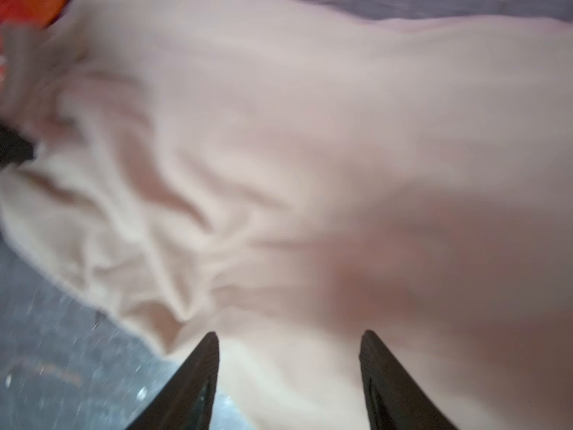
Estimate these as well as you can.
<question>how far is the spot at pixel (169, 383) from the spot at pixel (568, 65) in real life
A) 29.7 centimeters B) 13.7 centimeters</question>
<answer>A) 29.7 centimeters</answer>
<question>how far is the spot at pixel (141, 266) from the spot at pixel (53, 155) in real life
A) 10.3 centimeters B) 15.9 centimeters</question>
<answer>A) 10.3 centimeters</answer>
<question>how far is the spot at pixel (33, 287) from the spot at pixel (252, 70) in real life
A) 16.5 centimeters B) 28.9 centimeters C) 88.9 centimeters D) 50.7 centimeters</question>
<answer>B) 28.9 centimeters</answer>
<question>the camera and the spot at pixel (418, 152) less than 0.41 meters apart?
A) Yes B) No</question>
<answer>A) Yes</answer>
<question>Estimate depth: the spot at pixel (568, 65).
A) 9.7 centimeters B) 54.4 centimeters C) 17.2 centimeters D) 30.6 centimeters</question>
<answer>C) 17.2 centimeters</answer>
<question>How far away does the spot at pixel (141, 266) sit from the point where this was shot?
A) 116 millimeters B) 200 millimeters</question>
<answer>B) 200 millimeters</answer>
